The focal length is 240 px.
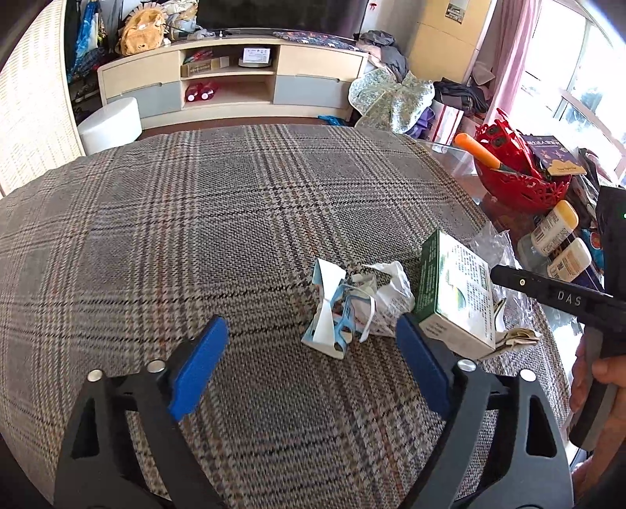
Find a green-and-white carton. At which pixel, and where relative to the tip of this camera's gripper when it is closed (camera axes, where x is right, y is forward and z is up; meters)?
(454, 298), offset (0.093, 0.007, 0.005)

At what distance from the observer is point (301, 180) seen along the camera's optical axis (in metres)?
0.24

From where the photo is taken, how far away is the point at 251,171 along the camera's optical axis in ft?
0.78

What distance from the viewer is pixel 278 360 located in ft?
0.44

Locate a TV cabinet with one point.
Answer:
[231, 78]

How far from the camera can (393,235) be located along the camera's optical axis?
21.7 centimetres

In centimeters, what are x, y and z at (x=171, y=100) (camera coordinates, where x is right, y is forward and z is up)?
(-75.0, 92.0, 80.2)

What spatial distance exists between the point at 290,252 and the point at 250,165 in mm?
121

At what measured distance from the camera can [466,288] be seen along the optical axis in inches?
5.86

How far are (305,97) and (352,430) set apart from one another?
1417 millimetres

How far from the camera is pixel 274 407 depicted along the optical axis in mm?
117

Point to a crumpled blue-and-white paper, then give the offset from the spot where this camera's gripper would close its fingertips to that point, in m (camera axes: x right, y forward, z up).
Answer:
(340, 309), offset (0.014, -0.006, 0.005)

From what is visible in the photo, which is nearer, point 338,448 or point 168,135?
point 338,448

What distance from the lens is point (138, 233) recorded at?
167 millimetres

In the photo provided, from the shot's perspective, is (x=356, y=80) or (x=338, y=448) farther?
(x=356, y=80)

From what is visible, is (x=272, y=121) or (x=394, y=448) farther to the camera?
(x=272, y=121)

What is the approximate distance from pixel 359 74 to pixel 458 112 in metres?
0.68

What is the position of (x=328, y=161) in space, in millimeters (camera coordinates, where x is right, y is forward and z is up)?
(18, 273, 108)

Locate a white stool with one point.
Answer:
(109, 123)

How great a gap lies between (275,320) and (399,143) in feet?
1.13

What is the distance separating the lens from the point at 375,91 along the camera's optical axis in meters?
1.16

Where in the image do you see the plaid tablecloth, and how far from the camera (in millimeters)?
(195, 219), 186 millimeters
